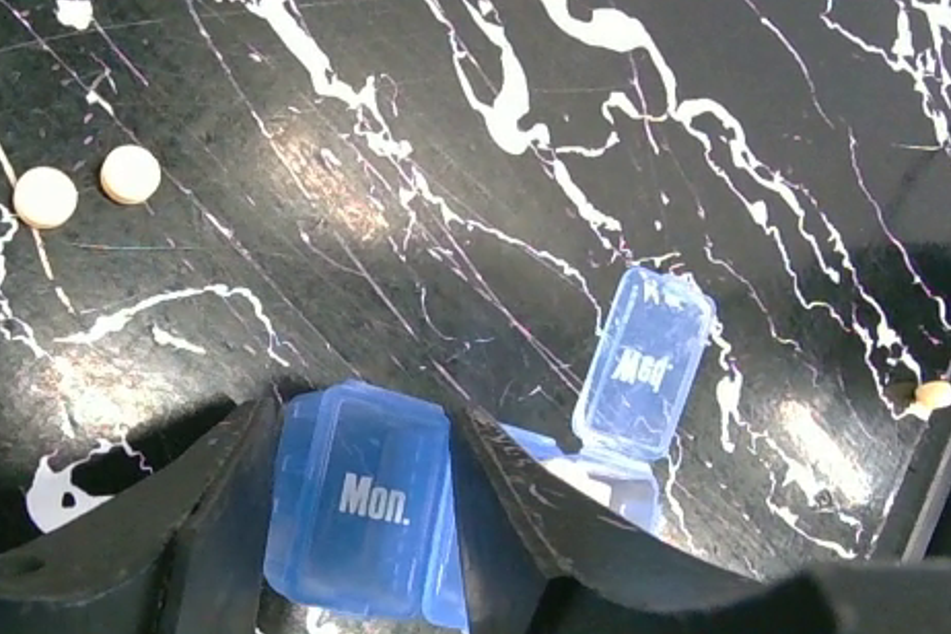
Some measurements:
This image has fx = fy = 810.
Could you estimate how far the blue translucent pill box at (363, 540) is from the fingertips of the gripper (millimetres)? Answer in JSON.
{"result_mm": 21}
